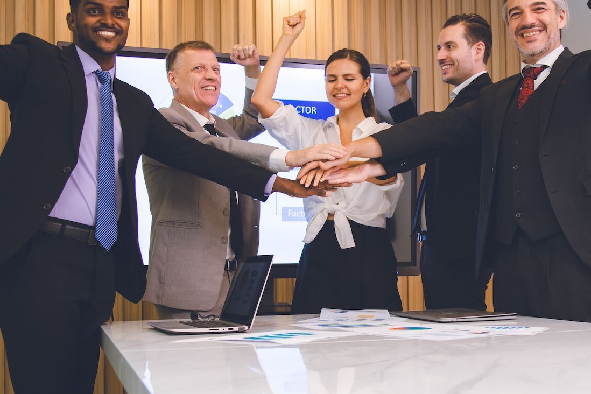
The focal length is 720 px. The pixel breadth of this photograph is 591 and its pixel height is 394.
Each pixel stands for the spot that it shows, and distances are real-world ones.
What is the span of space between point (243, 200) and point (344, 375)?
6.86ft

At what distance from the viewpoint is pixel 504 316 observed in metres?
2.12

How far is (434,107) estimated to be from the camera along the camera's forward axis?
5012 mm

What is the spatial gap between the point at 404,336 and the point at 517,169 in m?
0.88

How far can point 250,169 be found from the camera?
2.61 m

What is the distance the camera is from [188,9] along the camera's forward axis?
182 inches

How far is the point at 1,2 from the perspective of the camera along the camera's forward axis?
433 cm

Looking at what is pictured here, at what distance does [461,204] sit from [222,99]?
5.82ft

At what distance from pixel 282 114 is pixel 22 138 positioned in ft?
4.74

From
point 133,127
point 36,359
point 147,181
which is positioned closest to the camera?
point 36,359

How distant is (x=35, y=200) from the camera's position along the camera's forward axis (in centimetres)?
209

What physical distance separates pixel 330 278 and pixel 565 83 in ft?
4.12

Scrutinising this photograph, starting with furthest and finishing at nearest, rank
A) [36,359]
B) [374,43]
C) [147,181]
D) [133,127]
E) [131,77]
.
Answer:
[374,43]
[131,77]
[147,181]
[133,127]
[36,359]

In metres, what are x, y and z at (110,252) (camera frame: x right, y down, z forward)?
(-0.57, 0.17, 2.26)

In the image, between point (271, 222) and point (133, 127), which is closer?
point (133, 127)

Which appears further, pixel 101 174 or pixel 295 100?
pixel 295 100

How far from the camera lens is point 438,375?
1125 millimetres

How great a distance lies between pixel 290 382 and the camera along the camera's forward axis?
108cm

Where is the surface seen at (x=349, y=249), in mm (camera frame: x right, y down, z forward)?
(231, 225, 3079)

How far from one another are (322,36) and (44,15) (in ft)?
5.68

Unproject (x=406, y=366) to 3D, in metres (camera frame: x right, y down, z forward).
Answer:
(0.19, 0.29, 1.23)

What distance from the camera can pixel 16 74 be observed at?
225 centimetres

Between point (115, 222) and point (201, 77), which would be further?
point (201, 77)
